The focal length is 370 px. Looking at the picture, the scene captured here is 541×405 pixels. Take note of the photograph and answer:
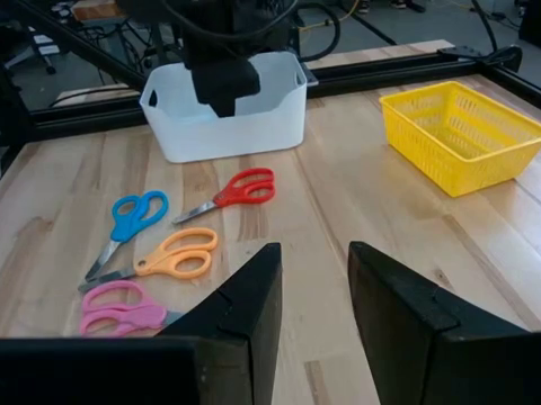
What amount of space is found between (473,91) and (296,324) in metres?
0.35

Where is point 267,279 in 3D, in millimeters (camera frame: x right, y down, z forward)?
(-1, 17, 81)

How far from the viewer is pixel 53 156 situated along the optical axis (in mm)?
509

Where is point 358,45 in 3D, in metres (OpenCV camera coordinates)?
(0.738, -1.308, 3.009)

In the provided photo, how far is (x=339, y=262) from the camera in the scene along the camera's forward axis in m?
0.32

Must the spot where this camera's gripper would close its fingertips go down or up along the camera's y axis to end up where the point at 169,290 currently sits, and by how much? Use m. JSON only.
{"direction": "down", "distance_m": 0.057}

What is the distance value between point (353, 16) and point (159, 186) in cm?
382.9

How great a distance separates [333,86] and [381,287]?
53.6cm

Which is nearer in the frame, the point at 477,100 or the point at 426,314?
the point at 426,314

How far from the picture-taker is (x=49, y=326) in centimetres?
30.0

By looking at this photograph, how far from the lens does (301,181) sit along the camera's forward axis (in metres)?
0.41

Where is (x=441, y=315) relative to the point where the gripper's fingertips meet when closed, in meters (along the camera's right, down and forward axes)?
(0.015, 0.003, -0.044)

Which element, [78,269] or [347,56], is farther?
[347,56]

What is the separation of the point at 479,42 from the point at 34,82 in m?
3.59

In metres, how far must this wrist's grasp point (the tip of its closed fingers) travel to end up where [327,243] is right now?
0.23

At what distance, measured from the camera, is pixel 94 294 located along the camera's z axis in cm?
31.6

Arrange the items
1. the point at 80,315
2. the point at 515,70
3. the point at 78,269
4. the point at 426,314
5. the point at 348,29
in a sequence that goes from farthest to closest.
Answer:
the point at 348,29
the point at 515,70
the point at 78,269
the point at 80,315
the point at 426,314

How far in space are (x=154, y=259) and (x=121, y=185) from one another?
145 mm

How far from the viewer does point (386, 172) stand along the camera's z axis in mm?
412

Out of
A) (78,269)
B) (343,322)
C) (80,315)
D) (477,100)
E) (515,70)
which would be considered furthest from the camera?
(515,70)

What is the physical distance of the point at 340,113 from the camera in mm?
533

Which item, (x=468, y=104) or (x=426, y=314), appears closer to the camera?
(x=426, y=314)

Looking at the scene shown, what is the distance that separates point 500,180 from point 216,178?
309mm

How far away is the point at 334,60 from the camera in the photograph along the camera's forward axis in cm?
66.5

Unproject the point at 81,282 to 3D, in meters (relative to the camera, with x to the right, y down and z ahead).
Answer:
(-0.166, 0.071, 0.331)

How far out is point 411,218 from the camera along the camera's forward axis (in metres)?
0.35

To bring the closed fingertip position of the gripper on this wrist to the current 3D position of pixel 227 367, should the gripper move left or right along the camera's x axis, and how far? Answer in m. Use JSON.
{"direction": "left", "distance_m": 0.021}
